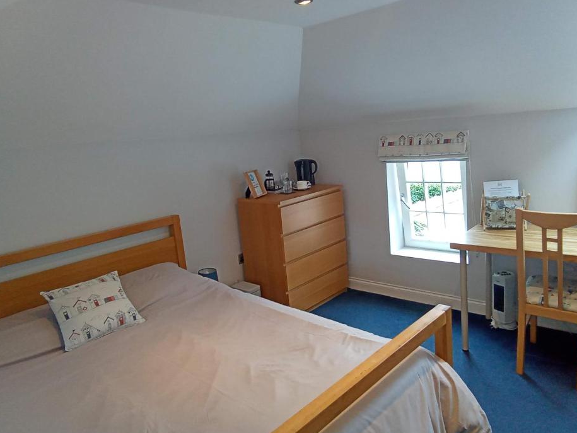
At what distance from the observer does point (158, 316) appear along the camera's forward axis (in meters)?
2.56

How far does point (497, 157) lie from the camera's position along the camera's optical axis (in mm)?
3146

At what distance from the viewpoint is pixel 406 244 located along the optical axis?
400 centimetres

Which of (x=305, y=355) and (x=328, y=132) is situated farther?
(x=328, y=132)

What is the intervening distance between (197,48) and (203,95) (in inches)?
18.1

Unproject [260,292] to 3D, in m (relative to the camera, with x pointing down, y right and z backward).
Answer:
(0.63, -0.23, -3.70)

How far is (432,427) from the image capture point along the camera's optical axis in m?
1.71

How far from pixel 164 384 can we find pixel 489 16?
2.46 m

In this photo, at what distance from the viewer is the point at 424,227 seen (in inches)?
153

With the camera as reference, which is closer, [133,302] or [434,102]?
[133,302]

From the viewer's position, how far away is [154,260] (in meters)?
3.19

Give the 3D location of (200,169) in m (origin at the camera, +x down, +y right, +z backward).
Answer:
(-0.37, -0.69, -3.51)

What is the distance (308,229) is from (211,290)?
3.72ft

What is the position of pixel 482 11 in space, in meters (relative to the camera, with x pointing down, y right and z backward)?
(-1.10, 1.04, -2.35)

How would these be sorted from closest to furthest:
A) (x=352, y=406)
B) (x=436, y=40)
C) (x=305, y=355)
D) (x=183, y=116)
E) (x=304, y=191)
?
(x=352, y=406) < (x=305, y=355) < (x=436, y=40) < (x=183, y=116) < (x=304, y=191)

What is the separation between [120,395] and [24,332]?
80 cm

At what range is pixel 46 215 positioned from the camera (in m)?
2.72

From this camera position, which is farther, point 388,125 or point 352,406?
point 388,125

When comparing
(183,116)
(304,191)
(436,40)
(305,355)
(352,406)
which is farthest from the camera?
(304,191)

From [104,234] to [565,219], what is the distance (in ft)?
8.84

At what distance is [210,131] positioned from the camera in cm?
349

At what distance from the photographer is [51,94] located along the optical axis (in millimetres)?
2413

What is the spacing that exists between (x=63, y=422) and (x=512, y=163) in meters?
3.02
